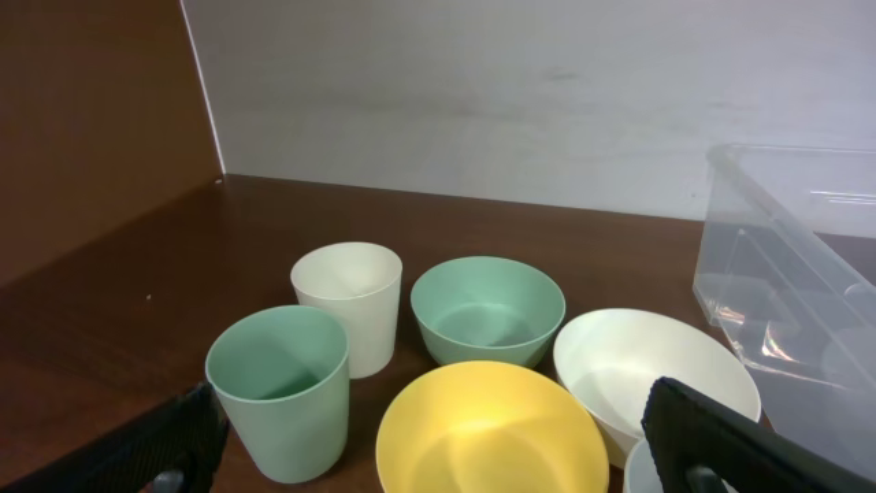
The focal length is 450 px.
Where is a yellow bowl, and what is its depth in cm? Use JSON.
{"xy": [487, 432], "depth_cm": 28.7}
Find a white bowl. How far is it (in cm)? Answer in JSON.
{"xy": [622, 347], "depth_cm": 34.1}
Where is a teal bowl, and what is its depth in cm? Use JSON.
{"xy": [487, 303], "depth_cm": 40.9}
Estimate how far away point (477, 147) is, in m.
0.608
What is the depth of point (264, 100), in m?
0.659
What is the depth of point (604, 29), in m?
0.508
